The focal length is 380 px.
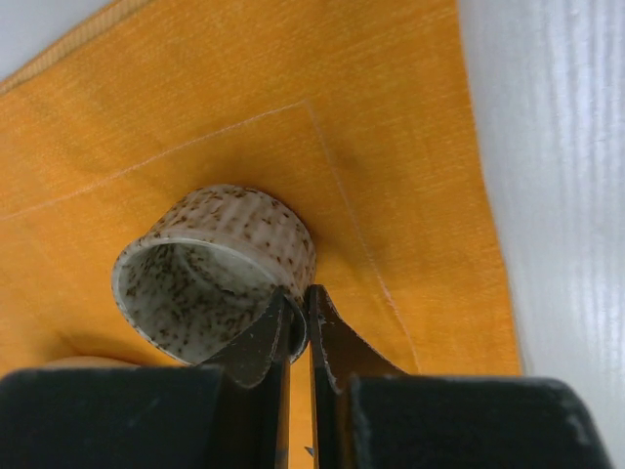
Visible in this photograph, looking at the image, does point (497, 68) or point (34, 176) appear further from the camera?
point (34, 176)

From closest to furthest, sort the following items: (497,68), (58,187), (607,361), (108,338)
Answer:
(497,68)
(607,361)
(58,187)
(108,338)

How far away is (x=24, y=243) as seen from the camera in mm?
211

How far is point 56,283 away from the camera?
0.23m

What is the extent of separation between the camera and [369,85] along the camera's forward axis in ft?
0.37

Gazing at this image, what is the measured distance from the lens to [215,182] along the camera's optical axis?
0.15m

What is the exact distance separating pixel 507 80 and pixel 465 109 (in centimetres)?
1.3

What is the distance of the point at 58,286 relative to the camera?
0.23 meters

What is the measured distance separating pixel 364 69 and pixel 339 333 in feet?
0.24

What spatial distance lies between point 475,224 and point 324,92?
2.63 inches

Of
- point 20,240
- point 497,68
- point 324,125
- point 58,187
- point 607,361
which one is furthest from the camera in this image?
point 20,240

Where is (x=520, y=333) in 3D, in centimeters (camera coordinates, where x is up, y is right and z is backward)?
(-3.9, 8.5, -15.5)

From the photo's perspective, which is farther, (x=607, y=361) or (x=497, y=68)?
(x=607, y=361)

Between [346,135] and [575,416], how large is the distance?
0.343ft

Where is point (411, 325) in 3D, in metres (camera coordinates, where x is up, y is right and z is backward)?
(-0.039, 0.044, -0.168)

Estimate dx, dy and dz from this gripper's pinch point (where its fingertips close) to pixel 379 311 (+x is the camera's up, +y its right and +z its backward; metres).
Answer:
(-0.012, 0.033, -0.018)

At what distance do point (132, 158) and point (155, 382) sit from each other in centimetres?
14.1

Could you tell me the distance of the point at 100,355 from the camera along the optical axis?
268 mm

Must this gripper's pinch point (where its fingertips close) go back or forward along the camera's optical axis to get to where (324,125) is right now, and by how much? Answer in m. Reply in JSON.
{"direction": "back", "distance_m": 0.025}

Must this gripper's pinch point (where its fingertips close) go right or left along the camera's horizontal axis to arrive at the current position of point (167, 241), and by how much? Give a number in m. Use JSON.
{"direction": "left", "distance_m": 0.040}

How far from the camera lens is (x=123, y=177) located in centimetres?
16.1

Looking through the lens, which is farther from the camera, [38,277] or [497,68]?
[38,277]

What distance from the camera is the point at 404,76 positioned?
10.9 centimetres

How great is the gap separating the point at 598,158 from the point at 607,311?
63 mm

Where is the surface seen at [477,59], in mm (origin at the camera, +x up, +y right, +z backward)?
(48, 44, -102)

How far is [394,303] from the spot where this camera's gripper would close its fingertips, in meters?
0.04

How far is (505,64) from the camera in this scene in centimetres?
10.1
